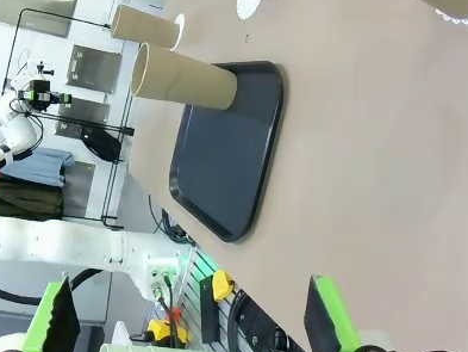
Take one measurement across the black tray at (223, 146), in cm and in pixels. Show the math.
Actual span ≈ 26.5 cm
Opposite edges: (205, 225), (244, 62)
Span in the image = √((244 − 205)² + (225 − 62)²) = 168 px
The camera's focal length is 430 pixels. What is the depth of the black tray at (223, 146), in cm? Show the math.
Depth = focal length × actual span ÷ span in the image = 430 × 26.5 ÷ 168 = 67.8 cm
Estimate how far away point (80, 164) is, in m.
4.418
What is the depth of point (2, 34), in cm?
390.6
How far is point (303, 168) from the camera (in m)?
0.497
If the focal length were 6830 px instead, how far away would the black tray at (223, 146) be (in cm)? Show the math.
Depth = focal length × actual span ÷ span in the image = 6830 × 26.5 ÷ 168 = 1077.4 cm
